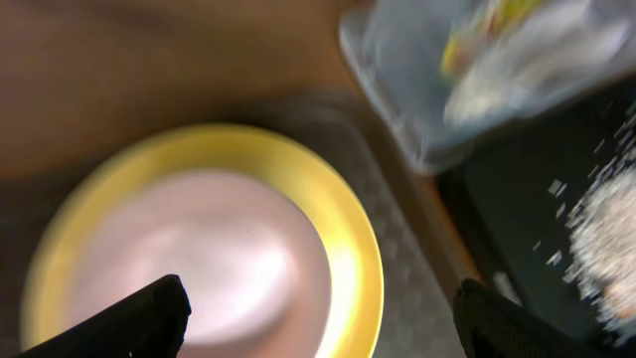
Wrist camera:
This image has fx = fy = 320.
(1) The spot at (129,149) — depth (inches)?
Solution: ~8.2 inches.
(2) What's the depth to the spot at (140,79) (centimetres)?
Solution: ~22.4 centimetres.
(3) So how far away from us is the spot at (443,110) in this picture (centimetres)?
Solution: ~23.9 centimetres.
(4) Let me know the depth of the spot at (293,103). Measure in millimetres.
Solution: ~234 millimetres.
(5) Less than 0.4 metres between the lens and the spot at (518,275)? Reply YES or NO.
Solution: YES.
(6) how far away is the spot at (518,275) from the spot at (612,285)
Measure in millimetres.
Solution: ~81 millimetres.
